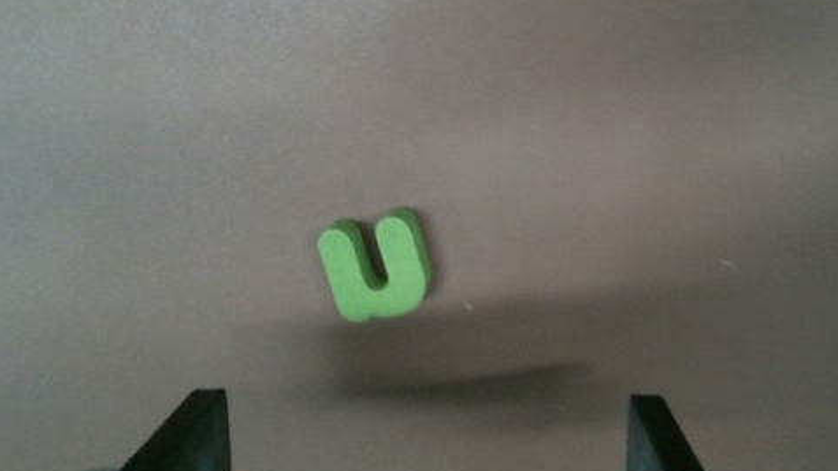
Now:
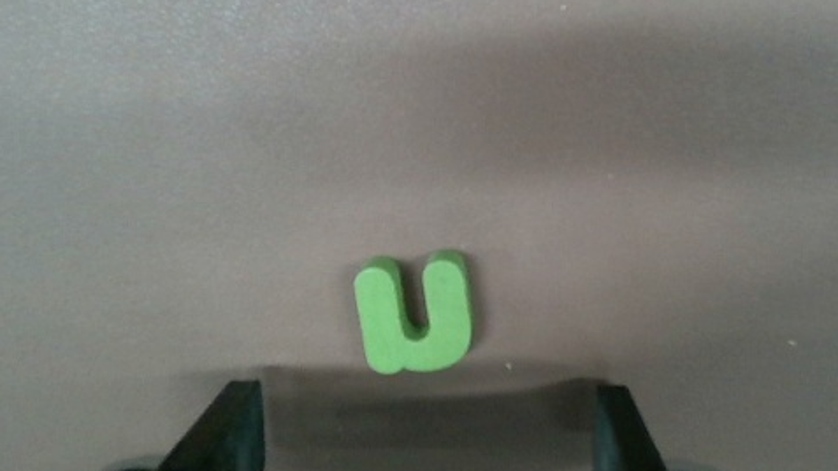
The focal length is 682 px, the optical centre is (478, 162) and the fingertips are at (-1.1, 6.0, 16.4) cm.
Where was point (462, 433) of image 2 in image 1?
[435, 369]
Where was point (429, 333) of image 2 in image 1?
[388, 282]
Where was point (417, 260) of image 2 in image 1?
[373, 219]
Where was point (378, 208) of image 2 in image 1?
[334, 175]
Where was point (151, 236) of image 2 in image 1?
[146, 221]
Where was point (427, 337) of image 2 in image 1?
[387, 287]
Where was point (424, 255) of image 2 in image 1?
[379, 214]
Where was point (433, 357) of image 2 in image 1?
[395, 304]
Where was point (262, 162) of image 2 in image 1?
[231, 146]
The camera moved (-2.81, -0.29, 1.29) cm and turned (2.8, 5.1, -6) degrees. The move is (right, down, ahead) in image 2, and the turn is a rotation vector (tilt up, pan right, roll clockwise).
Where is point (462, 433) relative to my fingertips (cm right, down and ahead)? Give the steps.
Match in image 1: (435, 369)
Lens distortion: small
With the camera's turn undone = (435, 369) rotated by (-2.8, -5.1, 6) degrees = (349, 399)
Shift in x = 349 - 462 = -113 px
Pixels from centre = 349 - 478 = -129 px
Depth = (focal length × move right - pixels from centre × move ahead) / shift = (682 × (-2.81) - (-129) × 1.29) / (-113) = (-1916.42 - (-166.41)) / (-113) = -1750.01 / (-113) = 15.5 cm
Right of the camera = (x - centre x) × depth / focal length = (462 - 478) × 15.5 / 682 = -0.4 cm
Down from the camera = (y - centre y) × depth / focal length = (433 - 162) × 15.5 / 682 = 6.2 cm
Offset = (right, down, depth) - fingertips = (-0.4, 6.2, 15.5) - (-1.1, 6.0, 16.4) = (0.7, 0.2, -0.9) cm
Between the fingers? yes
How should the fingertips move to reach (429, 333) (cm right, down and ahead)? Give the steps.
Match in image 1: (388, 282)
Lens distortion: small
With the camera's turn undone = (388, 282) rotated by (-2.8, -5.1, 6) degrees = (310, 305)
Shift in x = 310 - 429 = -119 px
Pixels from centre = 310 - 478 = -168 px
Depth = (focal length × move right - pixels from centre × move ahead) / shift = (682 × (-2.81) - (-168) × 1.29) / (-119) = (-1916.42 - (-216.72)) / (-119) = -1699.7 / (-119) = 14.3 cm
Right of the camera = (x - centre x) × depth / focal length = (429 - 478) × 14.3 / 682 = -1.0 cm
Down from the camera = (y - centre y) × depth / focal length = (333 - 162) × 14.3 / 682 = 3.6 cm
Offset = (right, down, depth) - fingertips = (-1.0, 3.6, 14.3) - (-1.1, 6.0, 16.4) = (0.1, -2.4, -2.1) cm
Between the fingers? no
